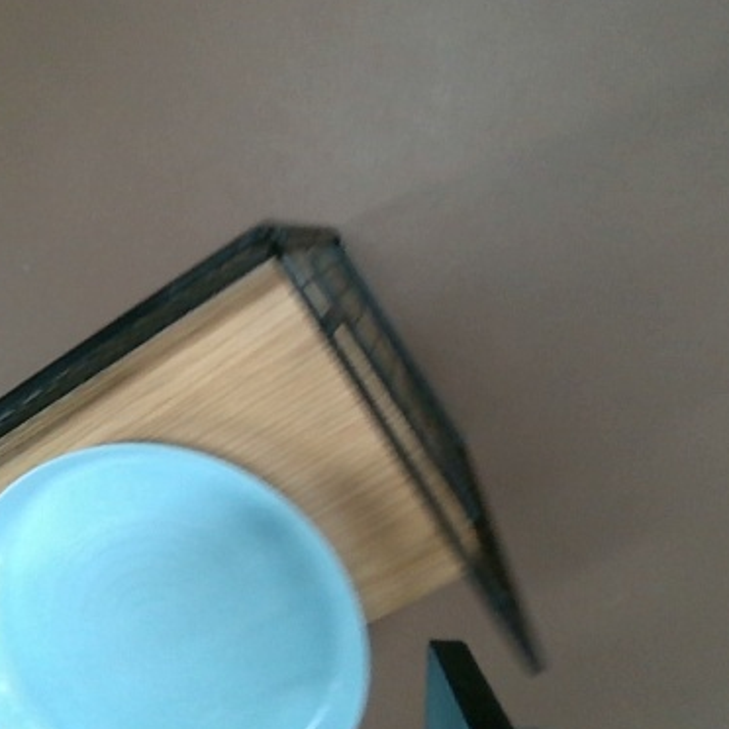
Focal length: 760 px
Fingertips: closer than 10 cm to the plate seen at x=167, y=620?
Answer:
nope
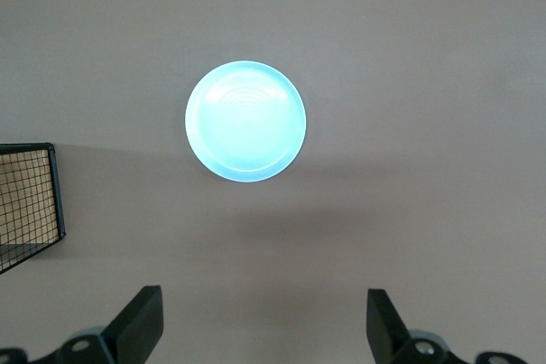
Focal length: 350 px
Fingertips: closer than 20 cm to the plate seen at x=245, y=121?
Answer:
nope
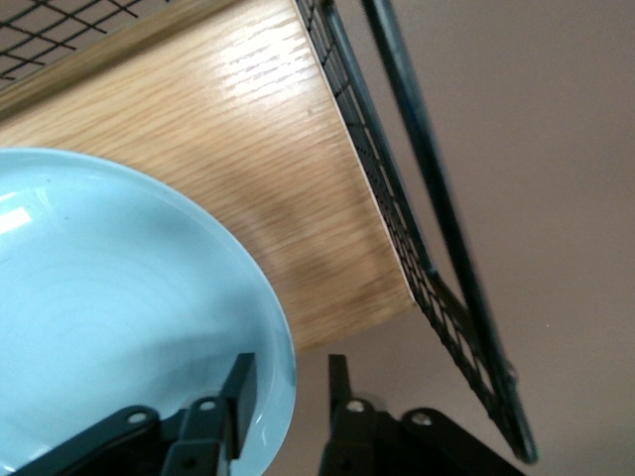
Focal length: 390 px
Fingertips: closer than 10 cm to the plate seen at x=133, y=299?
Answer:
yep
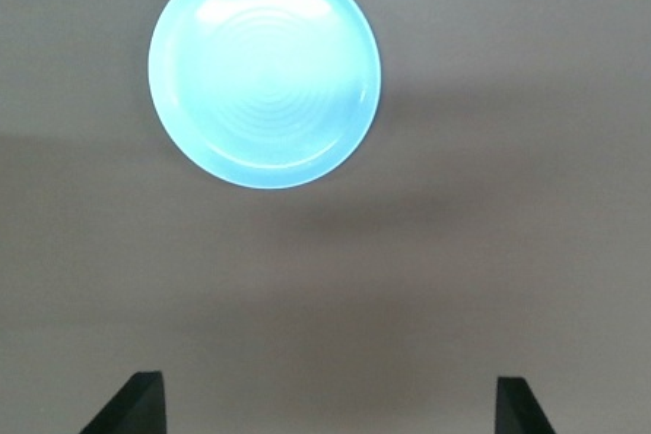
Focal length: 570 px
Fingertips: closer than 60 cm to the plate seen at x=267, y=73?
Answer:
yep
